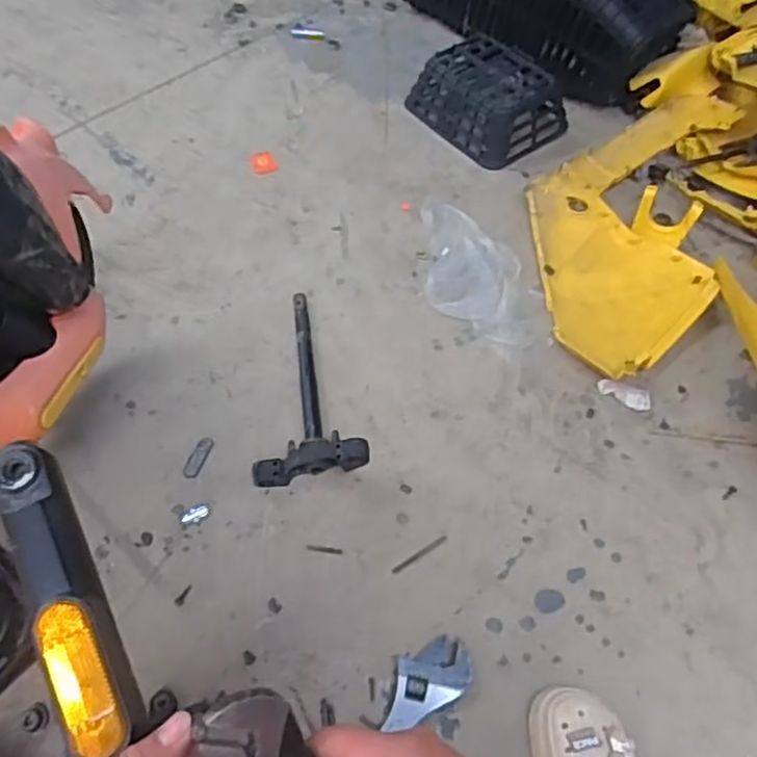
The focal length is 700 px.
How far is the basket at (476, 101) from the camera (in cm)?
159.8
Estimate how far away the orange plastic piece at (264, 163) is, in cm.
150.5
